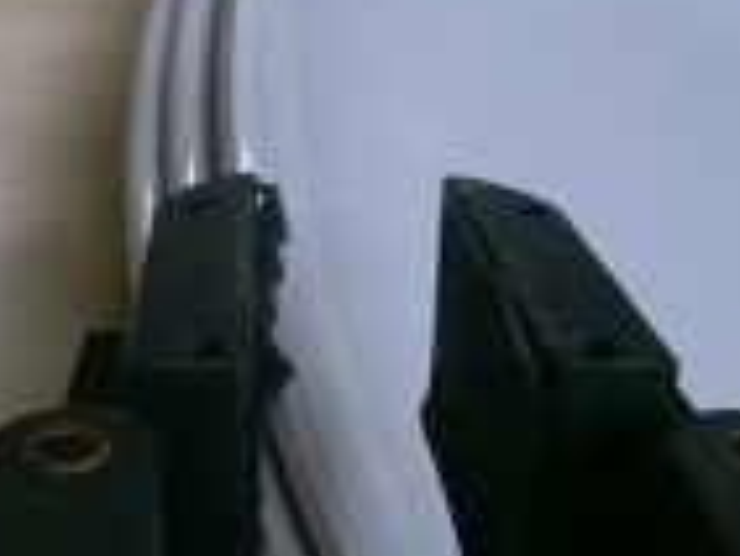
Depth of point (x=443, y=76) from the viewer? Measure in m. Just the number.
0.180
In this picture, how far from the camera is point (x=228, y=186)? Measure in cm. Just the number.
9.9
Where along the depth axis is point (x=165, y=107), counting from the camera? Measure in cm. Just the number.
11.5
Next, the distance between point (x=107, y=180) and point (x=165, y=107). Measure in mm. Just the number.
32
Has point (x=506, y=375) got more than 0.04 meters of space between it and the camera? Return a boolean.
true
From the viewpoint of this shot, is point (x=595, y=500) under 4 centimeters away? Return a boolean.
false
